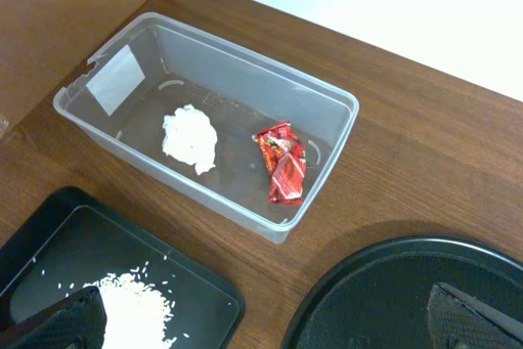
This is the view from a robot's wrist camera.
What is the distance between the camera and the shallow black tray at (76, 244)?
About 15.7 inches from the camera.
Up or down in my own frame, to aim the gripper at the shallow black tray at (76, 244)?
Move down.
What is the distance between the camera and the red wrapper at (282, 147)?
About 16.8 inches from the camera.
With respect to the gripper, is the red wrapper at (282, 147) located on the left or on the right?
I'm going with right.
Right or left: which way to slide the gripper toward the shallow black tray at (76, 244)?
The answer is left.
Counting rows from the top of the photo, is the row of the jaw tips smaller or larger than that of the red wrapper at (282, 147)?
The row number is larger for the jaw tips.
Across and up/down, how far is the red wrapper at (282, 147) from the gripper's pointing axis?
Shift 0.7 inches to the right and 2.9 inches down.
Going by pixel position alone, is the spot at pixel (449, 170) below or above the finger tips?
In the photo, the spot at pixel (449, 170) is above the finger tips.
